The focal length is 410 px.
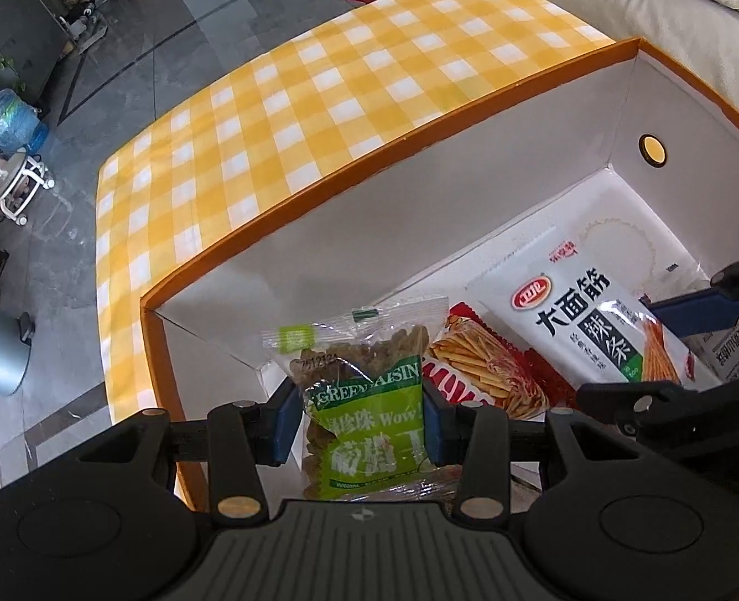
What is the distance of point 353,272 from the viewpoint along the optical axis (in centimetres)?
21.4

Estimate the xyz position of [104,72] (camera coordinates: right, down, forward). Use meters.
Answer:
(-1.402, -1.203, 1.607)

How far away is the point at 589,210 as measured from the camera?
24.3 cm

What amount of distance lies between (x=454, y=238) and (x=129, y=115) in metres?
1.550

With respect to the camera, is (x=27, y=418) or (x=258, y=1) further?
(x=258, y=1)

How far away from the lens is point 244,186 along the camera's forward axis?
32.3 centimetres

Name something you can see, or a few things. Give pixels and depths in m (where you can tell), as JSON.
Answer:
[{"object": "clear raisin bag", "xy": [366, 390]}, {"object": "water bottle", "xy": [9, 122]}, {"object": "yellow-and-white checked tablecloth", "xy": [316, 92], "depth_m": 0.354}]

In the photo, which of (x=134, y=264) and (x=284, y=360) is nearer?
(x=284, y=360)

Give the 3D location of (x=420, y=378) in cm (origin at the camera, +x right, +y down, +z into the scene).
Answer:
(1.6, 2.5, 12.9)

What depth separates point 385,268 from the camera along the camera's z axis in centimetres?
22.7

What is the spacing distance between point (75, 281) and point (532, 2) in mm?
1210

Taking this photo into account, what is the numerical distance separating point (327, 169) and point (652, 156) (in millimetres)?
234

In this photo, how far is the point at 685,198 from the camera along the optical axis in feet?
0.639

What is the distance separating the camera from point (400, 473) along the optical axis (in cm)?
12.7

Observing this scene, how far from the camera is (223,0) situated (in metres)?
1.557

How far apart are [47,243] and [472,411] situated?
58.87 inches

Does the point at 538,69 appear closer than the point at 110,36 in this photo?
Yes

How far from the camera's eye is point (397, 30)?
372 mm
